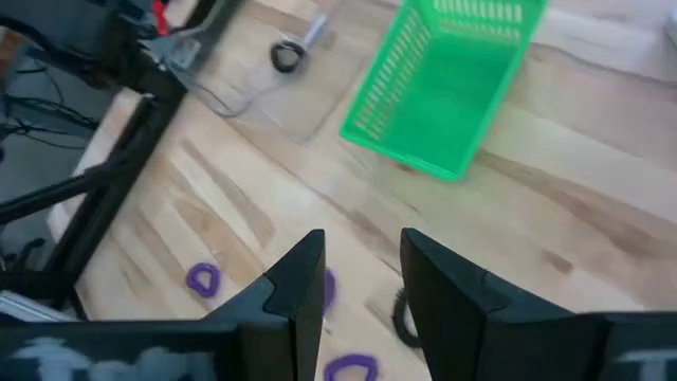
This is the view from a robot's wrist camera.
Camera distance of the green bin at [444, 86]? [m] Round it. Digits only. 0.32
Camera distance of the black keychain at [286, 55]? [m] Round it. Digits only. 0.43
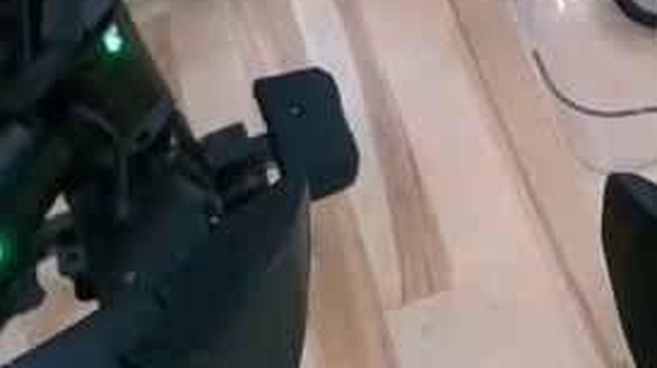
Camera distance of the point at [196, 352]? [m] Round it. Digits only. 0.07
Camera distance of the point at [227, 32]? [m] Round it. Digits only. 0.53
